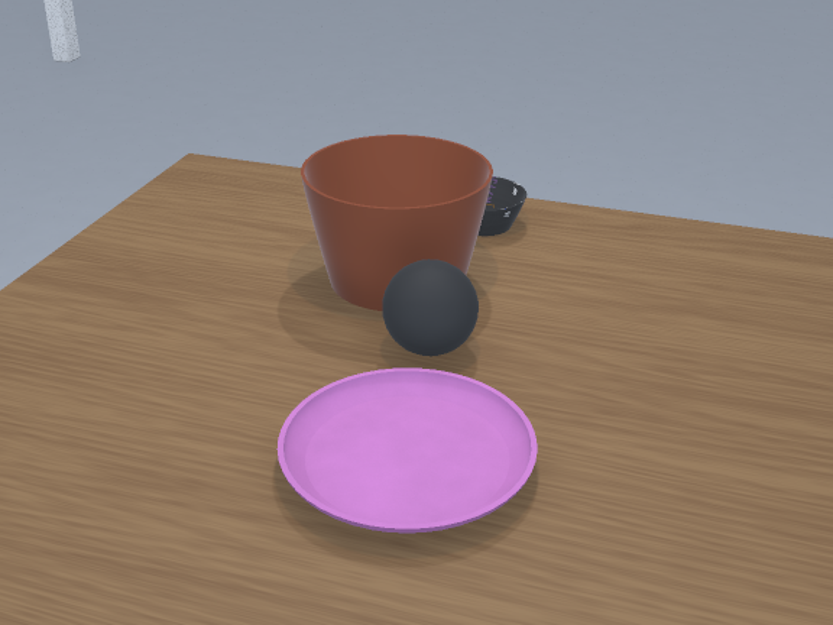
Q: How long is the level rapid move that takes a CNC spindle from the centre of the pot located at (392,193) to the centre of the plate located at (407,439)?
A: 23.0 cm.
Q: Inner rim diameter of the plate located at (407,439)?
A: 14.7 cm.
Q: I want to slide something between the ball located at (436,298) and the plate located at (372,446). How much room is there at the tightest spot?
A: 1.9 cm.
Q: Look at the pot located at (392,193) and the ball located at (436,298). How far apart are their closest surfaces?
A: 1.2 cm.
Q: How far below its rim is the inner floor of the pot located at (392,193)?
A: 9.1 cm.
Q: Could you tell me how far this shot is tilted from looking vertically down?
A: 60 deg.
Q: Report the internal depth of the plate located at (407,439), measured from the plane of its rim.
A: 1.2 cm.
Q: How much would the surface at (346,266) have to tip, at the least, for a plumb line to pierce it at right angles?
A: 77 deg.
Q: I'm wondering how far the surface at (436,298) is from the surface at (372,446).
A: 11.2 cm.
